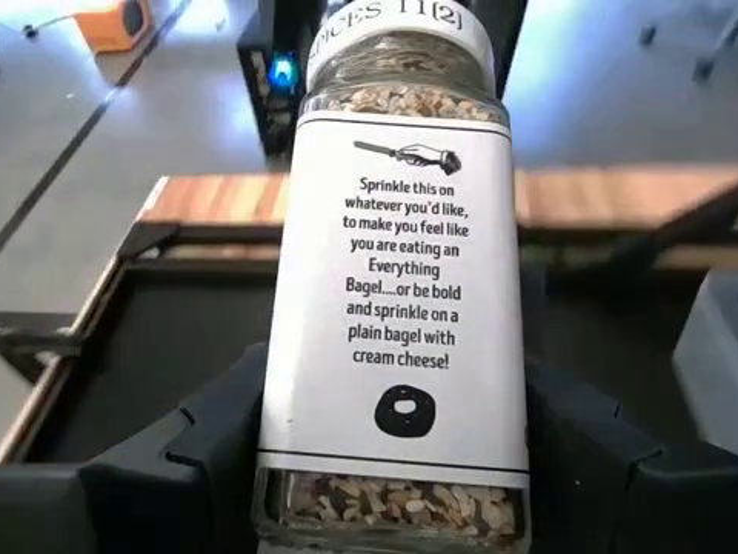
**Question:** Estimate the distance between the camera and the white label @ (397, 263). Give it in m. Use a full sentence.
**Answer:** The distance from the camera to the white label @ (397, 263) is 0.08 metres.

**Question:** The point at (113, 146) and the point at (77, 102): which one is nearer to the camera? Use a full sentence.
**Answer:** Between the point at (113, 146) and the point at (77, 102), the one more in the foreground is the point at (113, 146).

**Question:** Please tell me the depth of the point at (136, 71) as seen from the camera. Give it in m. Use a full sentence.
**Answer:** Looking through the camera, the point at (136, 71) is about 3.02 metres away.

**Question:** For this image, determine the depth of the point at (85, 114). Give it in m. Use a full sentence.
**Answer:** The distance from the camera to the point at (85, 114) is 2.71 metres.

